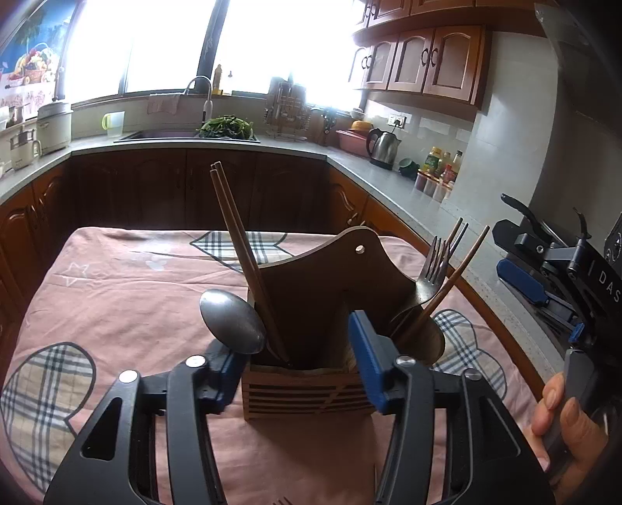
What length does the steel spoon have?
3.4 centimeters

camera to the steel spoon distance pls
9.2 centimeters

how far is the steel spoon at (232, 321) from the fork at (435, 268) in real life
16.6 centimeters

